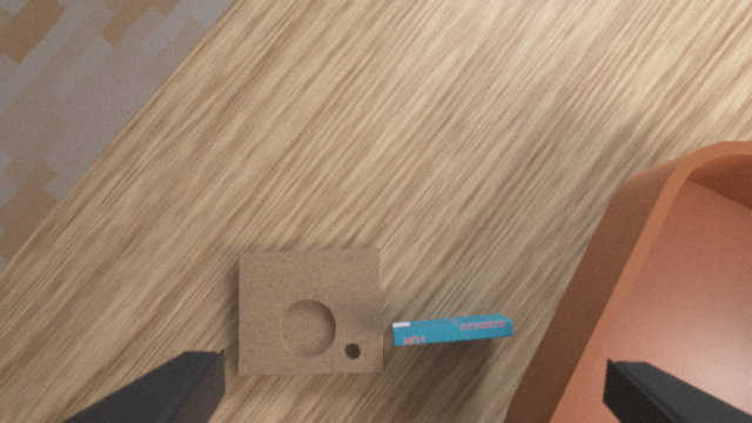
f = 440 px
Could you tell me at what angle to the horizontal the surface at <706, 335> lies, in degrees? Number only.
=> 0
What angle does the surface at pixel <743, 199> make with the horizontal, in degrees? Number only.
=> 88
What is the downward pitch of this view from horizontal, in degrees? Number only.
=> 82
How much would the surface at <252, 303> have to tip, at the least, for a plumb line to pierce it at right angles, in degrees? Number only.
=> 0
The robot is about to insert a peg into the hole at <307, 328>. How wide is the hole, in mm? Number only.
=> 37
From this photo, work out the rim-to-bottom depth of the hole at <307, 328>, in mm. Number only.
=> 5
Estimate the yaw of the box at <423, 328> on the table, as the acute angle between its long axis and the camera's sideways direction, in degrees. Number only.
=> 5
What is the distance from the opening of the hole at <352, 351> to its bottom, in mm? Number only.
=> 7
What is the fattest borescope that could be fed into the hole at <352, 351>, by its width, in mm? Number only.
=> 11
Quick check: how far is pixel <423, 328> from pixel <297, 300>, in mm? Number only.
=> 84
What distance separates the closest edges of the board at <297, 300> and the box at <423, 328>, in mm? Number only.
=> 7
